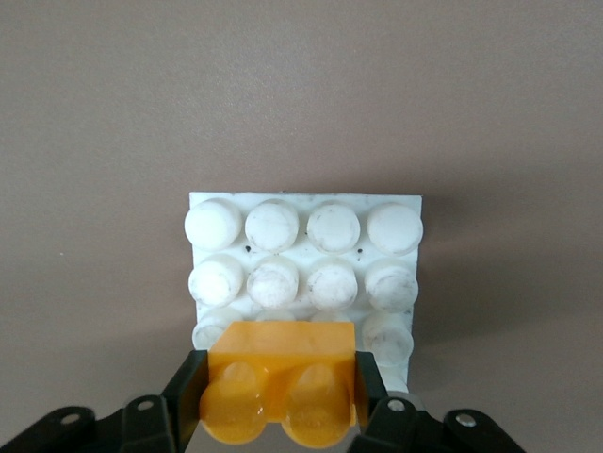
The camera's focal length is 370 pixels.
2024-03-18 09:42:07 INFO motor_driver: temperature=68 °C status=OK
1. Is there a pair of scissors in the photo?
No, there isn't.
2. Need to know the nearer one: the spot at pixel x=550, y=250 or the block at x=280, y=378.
block at x=280, y=378
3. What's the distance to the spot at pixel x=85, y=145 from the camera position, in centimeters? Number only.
20.3
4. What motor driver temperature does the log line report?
68 °C
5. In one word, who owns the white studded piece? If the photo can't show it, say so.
Unknown
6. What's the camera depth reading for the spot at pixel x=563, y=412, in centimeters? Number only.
22.6
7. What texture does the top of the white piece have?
It is covered in rows of raised round studs with some dark smudges.
